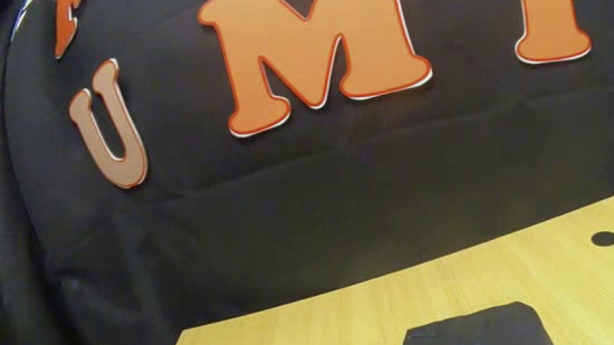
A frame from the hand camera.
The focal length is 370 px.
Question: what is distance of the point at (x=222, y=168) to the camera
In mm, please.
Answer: 649 mm

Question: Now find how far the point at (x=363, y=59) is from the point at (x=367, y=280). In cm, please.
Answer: 48.9 cm

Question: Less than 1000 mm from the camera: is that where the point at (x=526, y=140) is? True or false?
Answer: true

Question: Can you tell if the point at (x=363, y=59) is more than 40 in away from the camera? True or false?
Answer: false

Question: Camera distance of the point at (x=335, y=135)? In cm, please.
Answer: 59.7 cm

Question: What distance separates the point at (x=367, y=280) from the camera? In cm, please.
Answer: 71.1 cm

